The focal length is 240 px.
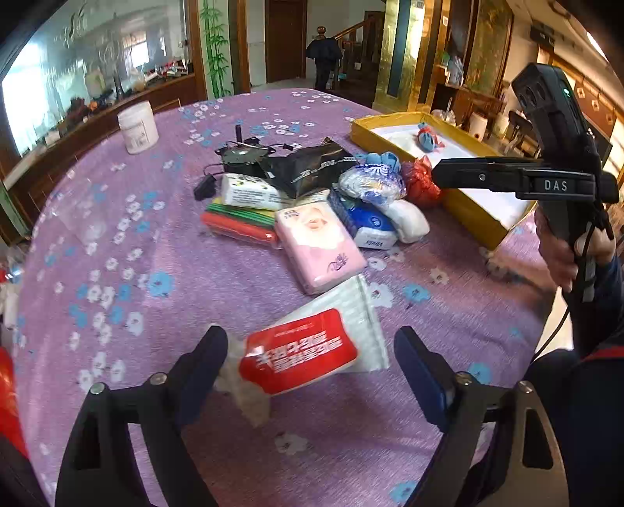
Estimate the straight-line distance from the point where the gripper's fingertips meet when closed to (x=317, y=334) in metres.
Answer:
0.02

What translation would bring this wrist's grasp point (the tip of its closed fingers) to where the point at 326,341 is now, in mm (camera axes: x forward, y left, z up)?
(18, -10, -15)

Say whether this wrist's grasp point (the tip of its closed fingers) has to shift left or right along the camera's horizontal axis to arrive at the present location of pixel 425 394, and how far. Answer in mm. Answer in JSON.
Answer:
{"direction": "right", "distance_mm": 43}

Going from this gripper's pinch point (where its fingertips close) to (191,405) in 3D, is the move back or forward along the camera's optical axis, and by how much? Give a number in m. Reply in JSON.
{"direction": "back", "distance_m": 0.065}

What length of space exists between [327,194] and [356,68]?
368.0 cm

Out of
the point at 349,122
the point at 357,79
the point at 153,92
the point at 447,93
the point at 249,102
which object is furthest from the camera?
the point at 357,79

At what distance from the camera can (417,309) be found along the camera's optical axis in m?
0.19

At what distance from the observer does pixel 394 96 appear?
1747 mm

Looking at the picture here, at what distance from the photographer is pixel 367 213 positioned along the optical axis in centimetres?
22.4

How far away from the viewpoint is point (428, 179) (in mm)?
258

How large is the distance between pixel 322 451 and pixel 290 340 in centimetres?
8.3

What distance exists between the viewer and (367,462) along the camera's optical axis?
11.7 centimetres

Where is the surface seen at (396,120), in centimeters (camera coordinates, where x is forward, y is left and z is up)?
(41.4, -17.8, 29.6)

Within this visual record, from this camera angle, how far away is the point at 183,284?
20.6 cm

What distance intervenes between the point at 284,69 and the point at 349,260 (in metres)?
5.32

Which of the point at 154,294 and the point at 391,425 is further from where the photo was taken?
the point at 154,294

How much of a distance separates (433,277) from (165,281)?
0.26 meters

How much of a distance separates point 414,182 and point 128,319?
0.35 m

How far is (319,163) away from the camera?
9.56 inches

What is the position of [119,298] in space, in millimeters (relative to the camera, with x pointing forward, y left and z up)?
(193, 203, -38)

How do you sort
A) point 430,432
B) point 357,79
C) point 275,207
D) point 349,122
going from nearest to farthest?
point 430,432 → point 275,207 → point 349,122 → point 357,79

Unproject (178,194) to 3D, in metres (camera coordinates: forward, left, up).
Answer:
(0.261, 0.168, 0.086)

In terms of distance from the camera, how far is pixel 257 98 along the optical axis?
592mm

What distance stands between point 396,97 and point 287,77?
3.41 metres

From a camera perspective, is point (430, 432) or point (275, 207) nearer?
point (430, 432)

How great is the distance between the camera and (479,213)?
234 mm

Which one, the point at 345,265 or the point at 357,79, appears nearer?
the point at 345,265
